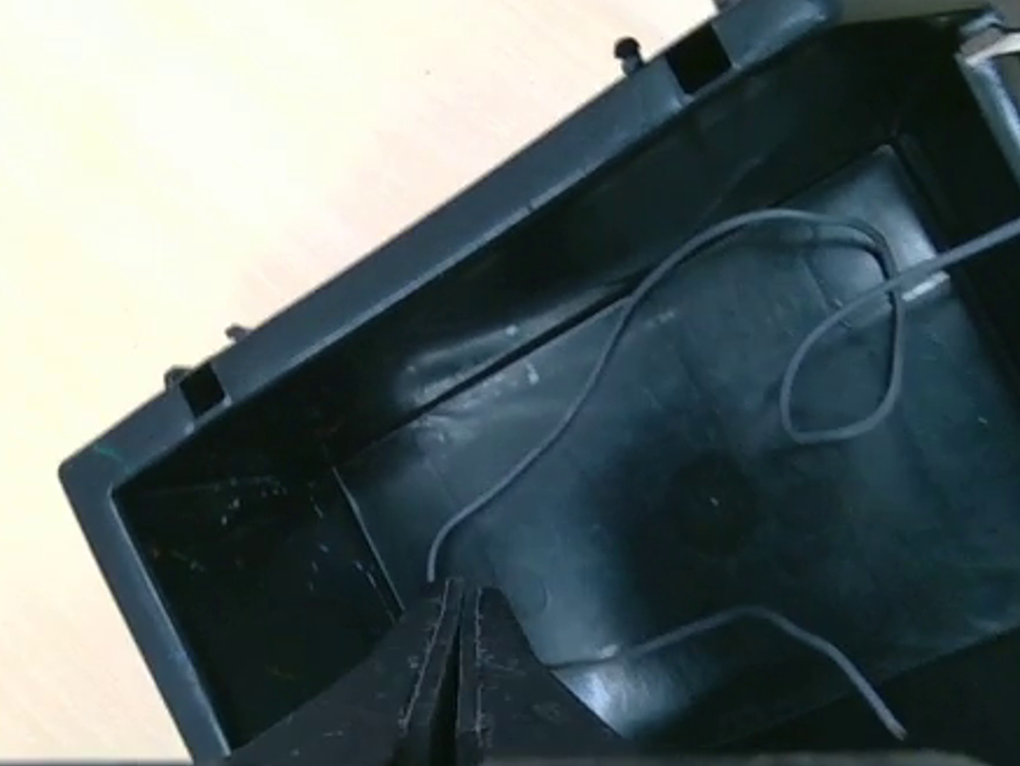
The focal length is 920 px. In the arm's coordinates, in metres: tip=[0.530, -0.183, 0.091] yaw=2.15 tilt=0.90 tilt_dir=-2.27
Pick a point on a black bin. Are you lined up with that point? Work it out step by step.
Black bin: at (1014, 554)
Where the gripper would land if lowered vertically: (567, 557)
Gap right in the image ≈ 0.092 m
Gap up in the image ≈ 0.003 m
Image right, in the arm's axes = (cos(yaw), sin(yaw)) = (cos(2.15), sin(2.15)) = (-0.547, 0.837)
Image up, in the arm's axes = (-sin(yaw), cos(yaw)) = (-0.837, -0.547)
Move = gap right · image right + gap up · image up = 0.092 · (-0.547, 0.837) + 0.003 · (-0.837, -0.547) = (-0.053, 0.075) m
New position = tip + move = (0.530, -0.183) + (-0.053, 0.075) = (0.477, -0.108) m
Length of the move = √((-0.053)² + 0.075²) = 0.092 m
Lined up (within 0.02 m)? 0.092 ≥ 0.02, so no
